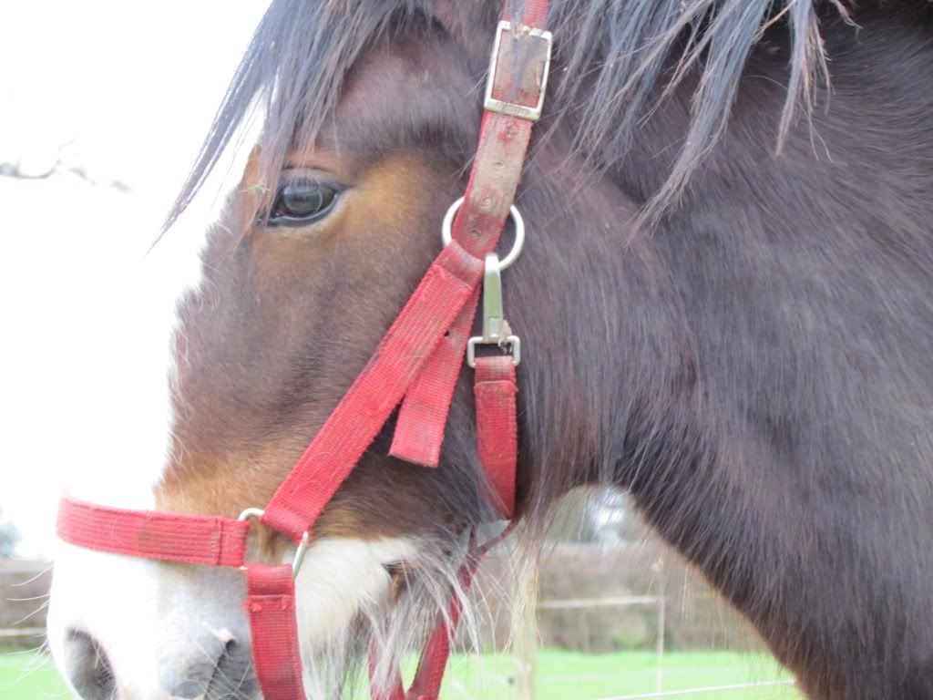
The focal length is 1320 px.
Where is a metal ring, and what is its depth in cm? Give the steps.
Location: (515, 220)
Edge pixels: (444, 220), (523, 241)
Span in pixels = √((523 - 444)² + (241 - 220)²) = 82 px
Actual span ≈ 4.7 cm
Distance = focal length × actual span / span in pixels = 1320 × 4.7 / 82 = 75.7 cm
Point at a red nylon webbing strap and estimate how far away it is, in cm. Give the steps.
Location: (375, 392)
Edge pixels: (280, 530), (470, 255)
Span in pixels = √((470 - 280)² + (530 - 255)²) = 334 px
Actual span ≈ 18.7 cm
Distance = focal length × actual span / span in pixels = 1320 × 18.7 / 334 = 73.9 cm
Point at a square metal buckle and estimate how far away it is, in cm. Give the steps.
Location: (495, 66)
Edge pixels: (513, 116), (522, 25)
Span in pixels = √((522 - 513)² + (116 - 25)²) = 91 px
Actual span ≈ 5.2 cm
Distance = focal length × actual span / span in pixels = 1320 × 5.2 / 91 = 75.4 cm
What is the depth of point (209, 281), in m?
0.745
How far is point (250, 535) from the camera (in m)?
0.746
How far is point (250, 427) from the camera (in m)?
0.742
